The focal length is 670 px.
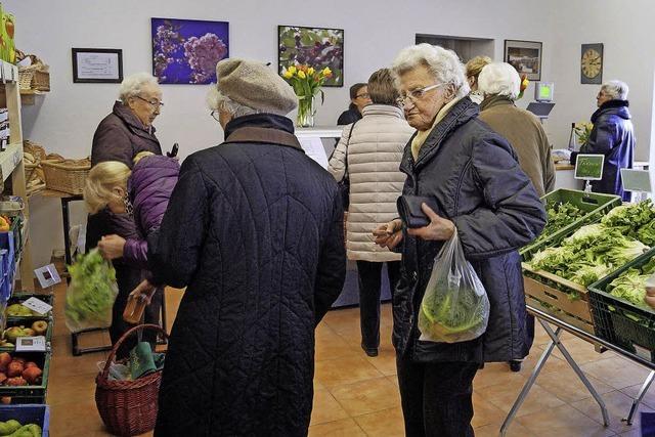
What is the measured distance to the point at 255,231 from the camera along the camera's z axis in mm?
1634

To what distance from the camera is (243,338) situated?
1661 mm

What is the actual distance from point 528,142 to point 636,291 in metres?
1.41

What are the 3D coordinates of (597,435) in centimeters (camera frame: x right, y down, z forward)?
(120, 96, 296)

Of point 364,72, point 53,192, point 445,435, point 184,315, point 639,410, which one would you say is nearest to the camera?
point 184,315

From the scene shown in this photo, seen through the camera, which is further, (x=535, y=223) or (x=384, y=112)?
(x=384, y=112)

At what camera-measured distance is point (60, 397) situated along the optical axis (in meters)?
3.34

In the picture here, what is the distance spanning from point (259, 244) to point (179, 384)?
1.38 feet

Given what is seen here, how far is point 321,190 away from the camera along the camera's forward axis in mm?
1744

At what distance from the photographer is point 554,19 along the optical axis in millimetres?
8492

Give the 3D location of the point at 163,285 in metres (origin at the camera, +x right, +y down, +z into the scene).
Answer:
(-0.43, 0.18, 1.76)

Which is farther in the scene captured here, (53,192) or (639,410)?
(53,192)

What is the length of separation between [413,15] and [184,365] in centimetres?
647

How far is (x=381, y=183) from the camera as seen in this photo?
3.61 m

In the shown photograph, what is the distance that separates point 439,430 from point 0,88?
3.22 metres

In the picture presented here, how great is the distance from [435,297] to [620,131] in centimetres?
517

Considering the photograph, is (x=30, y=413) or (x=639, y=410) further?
(x=639, y=410)

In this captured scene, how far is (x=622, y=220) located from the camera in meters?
2.68

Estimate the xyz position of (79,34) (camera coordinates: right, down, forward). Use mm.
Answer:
(-2169, -1610, 5832)

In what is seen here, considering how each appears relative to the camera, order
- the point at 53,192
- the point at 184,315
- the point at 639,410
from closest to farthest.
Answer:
the point at 184,315 < the point at 639,410 < the point at 53,192

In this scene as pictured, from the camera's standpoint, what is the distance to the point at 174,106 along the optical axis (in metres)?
6.36

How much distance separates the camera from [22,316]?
3217mm

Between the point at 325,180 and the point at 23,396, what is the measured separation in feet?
5.14
